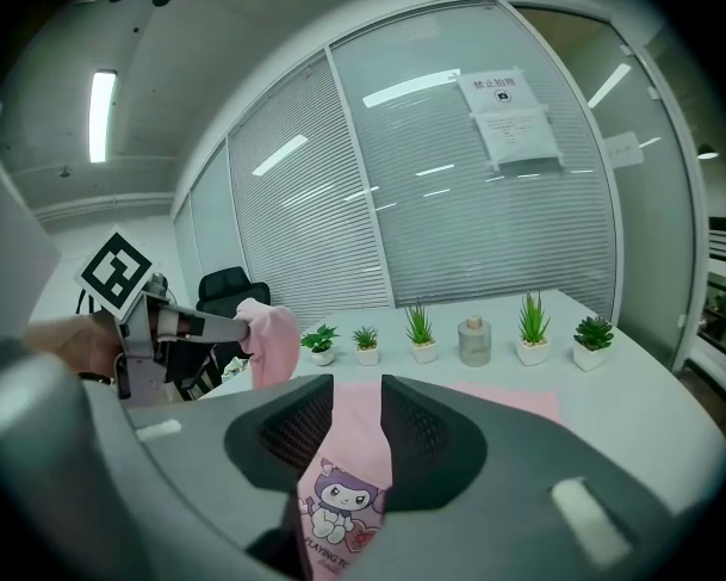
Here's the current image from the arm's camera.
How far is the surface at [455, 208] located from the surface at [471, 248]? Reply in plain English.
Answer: Looks like 0.175 m.
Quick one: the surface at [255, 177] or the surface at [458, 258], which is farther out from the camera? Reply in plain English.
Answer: Probably the surface at [255, 177].
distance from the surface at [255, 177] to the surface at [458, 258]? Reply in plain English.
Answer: ~1.369 m
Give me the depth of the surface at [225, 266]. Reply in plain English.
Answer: It's about 1.462 m away.
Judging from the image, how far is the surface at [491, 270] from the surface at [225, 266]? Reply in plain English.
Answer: Around 2.008 m.
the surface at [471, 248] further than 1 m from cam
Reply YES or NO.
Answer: NO.
